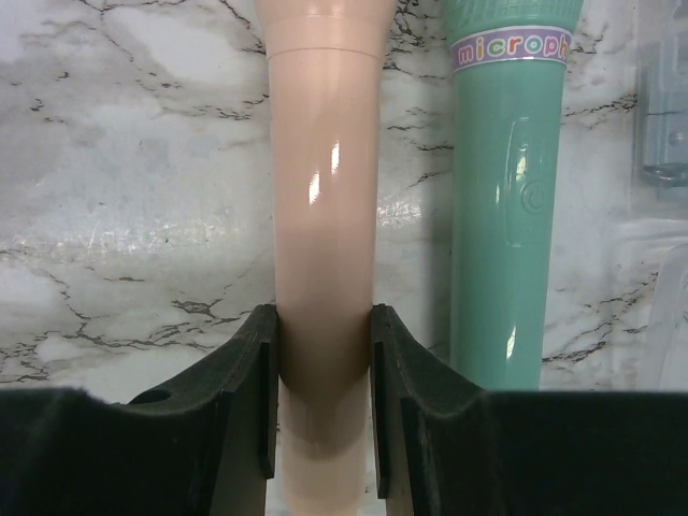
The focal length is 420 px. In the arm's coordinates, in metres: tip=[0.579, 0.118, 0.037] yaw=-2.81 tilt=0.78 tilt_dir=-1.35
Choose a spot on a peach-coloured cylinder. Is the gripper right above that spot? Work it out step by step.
Peach-coloured cylinder: at (326, 43)
Going straight down, the gripper lands at: (329, 316)
Gap right in the image ≈ -0.003 m
Gap up in the image ≈ 0.078 m
Image right, in the arm's axes = (cos(yaw), sin(yaw)) = (cos(-2.81), sin(-2.81)) = (-0.946, -0.326)
Image up, in the arm's axes = (-sin(yaw), cos(yaw)) = (0.326, -0.946)
Move = gap right × image right + gap up × image up = -0.003 × (-0.946, -0.326) + 0.078 × (0.326, -0.946) = (0.028, -0.073) m
New position = tip + move = (0.579, 0.118) + (0.028, -0.073) = (0.607, 0.045) m
Length of the move = √(0.028² + (-0.073)²) = 0.078 m
Lined up (within 0.02 m)? 0.078 ≥ 0.02, so no
